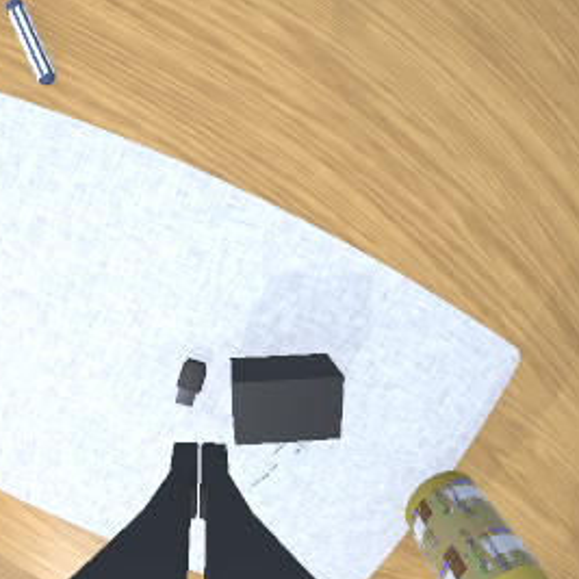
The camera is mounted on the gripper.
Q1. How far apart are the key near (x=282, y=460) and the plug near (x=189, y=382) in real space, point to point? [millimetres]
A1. About 92 millimetres.

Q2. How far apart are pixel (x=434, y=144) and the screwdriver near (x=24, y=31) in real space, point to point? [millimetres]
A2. About 282 millimetres.

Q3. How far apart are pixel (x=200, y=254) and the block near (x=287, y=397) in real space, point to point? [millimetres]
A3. About 104 millimetres.

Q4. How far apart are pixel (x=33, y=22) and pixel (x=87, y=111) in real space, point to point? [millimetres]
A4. About 81 millimetres.

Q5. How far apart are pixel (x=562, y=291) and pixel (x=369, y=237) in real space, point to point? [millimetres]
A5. About 179 millimetres.

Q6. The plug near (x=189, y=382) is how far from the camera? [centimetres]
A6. Roughly 29.6 centimetres.

